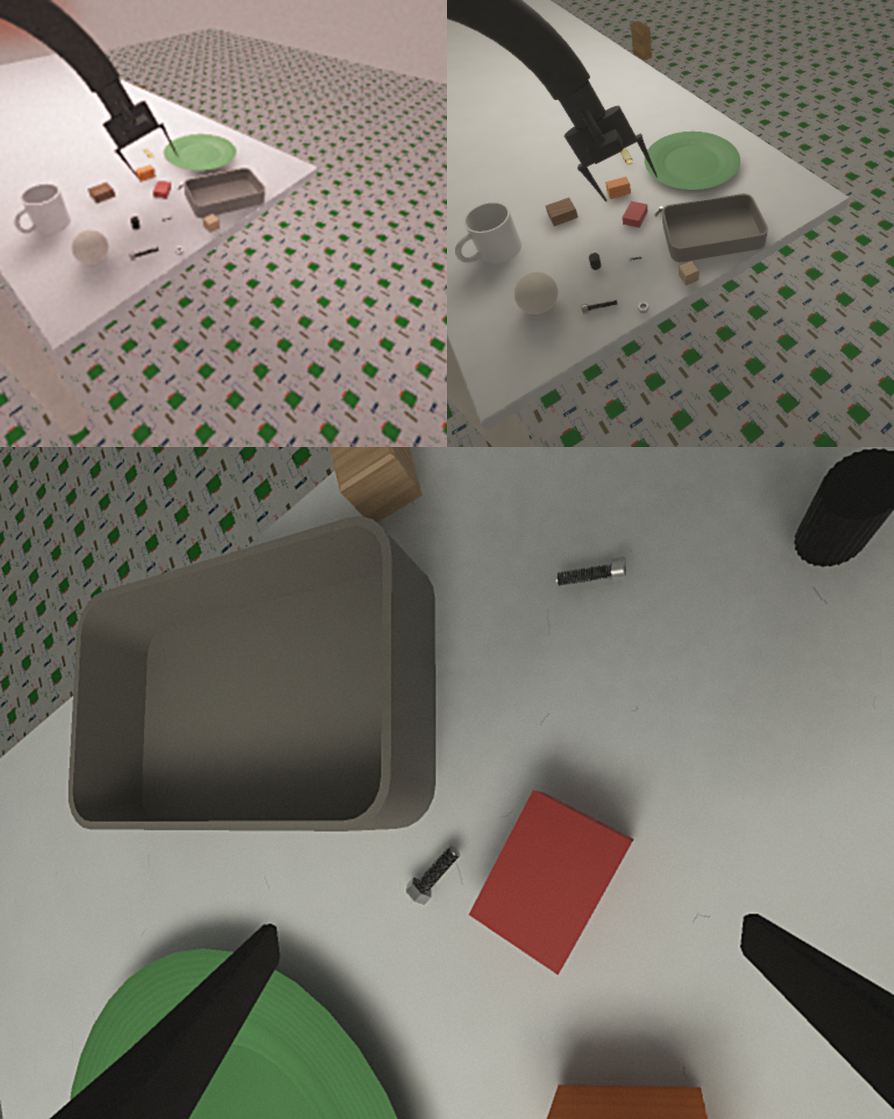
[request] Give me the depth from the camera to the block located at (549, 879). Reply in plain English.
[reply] The block located at (549, 879) lies at roughly 15.2 cm from the camera.
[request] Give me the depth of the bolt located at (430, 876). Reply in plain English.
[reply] The bolt located at (430, 876) lies at roughly 18.2 cm from the camera.
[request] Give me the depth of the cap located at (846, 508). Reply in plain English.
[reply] The cap located at (846, 508) lies at roughly 12.3 cm from the camera.
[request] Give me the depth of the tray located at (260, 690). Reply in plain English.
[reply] The tray located at (260, 690) lies at roughly 22.8 cm from the camera.
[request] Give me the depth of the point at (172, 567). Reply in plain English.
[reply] The point at (172, 567) lies at roughly 164.5 cm from the camera.
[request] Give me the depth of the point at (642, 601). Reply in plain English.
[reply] The point at (642, 601) lies at roughly 16.5 cm from the camera.
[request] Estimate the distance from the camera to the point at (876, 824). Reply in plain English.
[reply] The distance between the lens and the point at (876, 824) is 13.6 cm.
